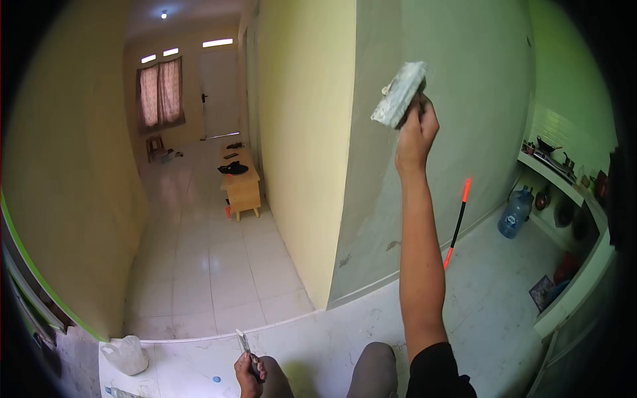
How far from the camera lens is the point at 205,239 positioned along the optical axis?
1.511 meters

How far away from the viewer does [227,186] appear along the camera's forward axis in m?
1.567

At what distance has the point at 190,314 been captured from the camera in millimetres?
942

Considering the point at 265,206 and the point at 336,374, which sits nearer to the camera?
the point at 336,374

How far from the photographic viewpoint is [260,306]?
3.469 feet

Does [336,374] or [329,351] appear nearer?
[336,374]

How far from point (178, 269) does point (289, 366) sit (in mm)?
1059

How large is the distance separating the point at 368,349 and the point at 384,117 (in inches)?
25.98

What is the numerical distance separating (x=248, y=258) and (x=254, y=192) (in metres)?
0.515

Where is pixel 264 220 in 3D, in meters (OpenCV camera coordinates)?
(-0.421, 0.188, 1.789)

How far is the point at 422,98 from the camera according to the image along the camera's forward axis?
285 millimetres

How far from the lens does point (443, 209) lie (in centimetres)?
87.6

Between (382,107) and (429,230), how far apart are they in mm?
216

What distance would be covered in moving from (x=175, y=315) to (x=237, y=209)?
3.328 feet

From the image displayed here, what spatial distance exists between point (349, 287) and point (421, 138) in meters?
0.790

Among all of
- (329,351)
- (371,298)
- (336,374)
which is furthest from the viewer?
(371,298)

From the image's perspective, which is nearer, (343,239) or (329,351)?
(343,239)

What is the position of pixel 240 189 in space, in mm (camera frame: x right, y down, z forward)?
(-570, -75, 1566)

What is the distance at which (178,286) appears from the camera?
1085 mm

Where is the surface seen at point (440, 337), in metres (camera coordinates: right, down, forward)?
(0.208, 0.223, 0.221)

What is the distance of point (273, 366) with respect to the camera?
503mm

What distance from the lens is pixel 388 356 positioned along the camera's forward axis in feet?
1.547

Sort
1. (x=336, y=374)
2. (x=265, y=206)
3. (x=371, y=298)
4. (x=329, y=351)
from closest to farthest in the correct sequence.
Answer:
(x=336, y=374) < (x=329, y=351) < (x=371, y=298) < (x=265, y=206)
